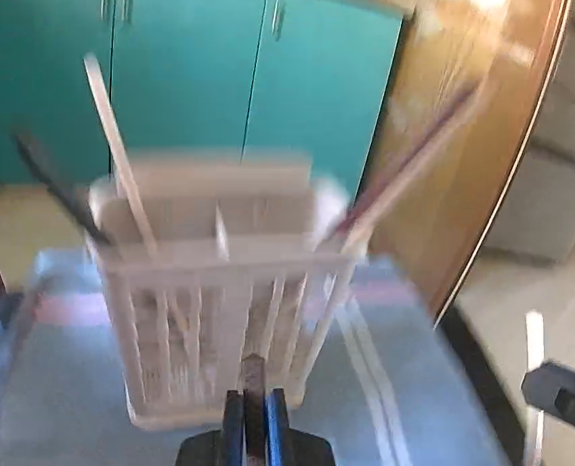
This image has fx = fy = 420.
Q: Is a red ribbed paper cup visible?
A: No.
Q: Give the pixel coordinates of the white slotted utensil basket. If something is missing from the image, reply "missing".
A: x=217, y=297
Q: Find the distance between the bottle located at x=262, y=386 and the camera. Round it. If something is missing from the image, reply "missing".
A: missing
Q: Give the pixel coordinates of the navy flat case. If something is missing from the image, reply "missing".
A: missing
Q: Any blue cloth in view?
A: Yes.
